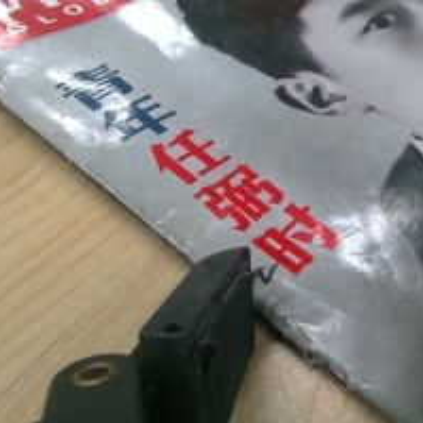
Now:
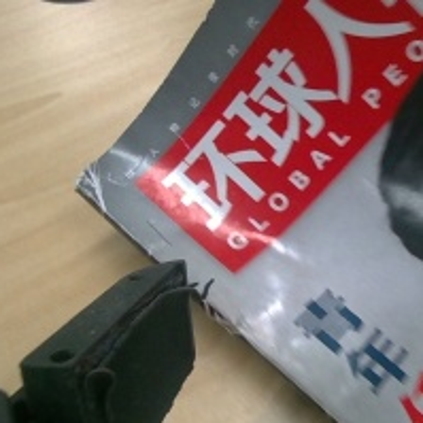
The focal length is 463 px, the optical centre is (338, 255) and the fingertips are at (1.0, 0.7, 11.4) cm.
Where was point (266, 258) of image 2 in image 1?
[44, 41]
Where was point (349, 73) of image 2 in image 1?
out of view
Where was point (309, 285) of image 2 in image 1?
[84, 61]
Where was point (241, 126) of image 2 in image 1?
out of view
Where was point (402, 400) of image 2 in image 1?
[154, 147]
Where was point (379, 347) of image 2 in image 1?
[144, 107]
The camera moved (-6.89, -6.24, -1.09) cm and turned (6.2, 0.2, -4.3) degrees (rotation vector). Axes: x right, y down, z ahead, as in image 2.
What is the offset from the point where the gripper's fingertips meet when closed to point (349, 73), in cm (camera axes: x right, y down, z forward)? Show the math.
Same point in image 1: out of view, so can't triangulate
Depth by eye ≈ 16.9 cm
Right of the camera = (x − centre x) × depth / focal length = (349 − 338) × 16.9 / 463 = 0.4 cm
Down from the camera = (y − centre y) × depth / focal length = (73 − 255) × 16.9 / 463 = -6.6 cm
From the fingertips = (right, down, depth) − fingertips = (0.4, -6.6, 16.9) − (1.0, 0.7, 11.4) = (-0.6, -7.3, 5.5) cm
Between the fingers? no
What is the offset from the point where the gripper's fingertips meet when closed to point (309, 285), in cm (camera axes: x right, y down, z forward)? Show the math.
Same point in image 1: (84, 61)
Lens distortion: small
With the camera's turn undone = (84, 61) rotated by (-6.2, -0.2, 4.3) degrees = (105, 100)
Disparity in x = 105 − 309 = -204 px
Pixels from centre = 105 − 338 = -233 px
Depth = (focal length × move right − pixels from centre × move ahead) / disparity = (463 × (-6.89) − (-233) × (-1.09)) / (-204) = (-3190.07 − 253.97) / (-204) = -3444.04 / (-204) = 16.9 cm
Right of the camera = (x − centre x) × depth / focal length = (309 − 338) × 16.9 / 463 = -1.1 cm
Down from the camera = (y − centre y) × depth / focal length = (285 − 255) × 16.9 / 463 = 1.1 cm
From the fingertips = (right, down, depth) − fingertips = (-1.1, 1.1, 16.9) − (1.0, 0.7, 11.4) = (-2.1, 0.4, 5.5) cm
Between the fingers? no
